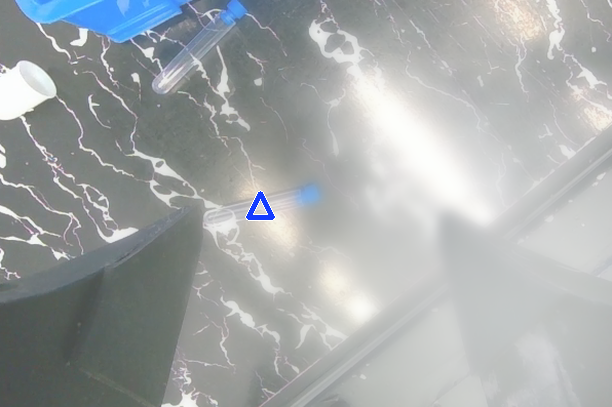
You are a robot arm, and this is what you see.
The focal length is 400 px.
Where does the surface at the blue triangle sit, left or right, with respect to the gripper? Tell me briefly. left
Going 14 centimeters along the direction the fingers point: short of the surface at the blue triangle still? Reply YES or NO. NO
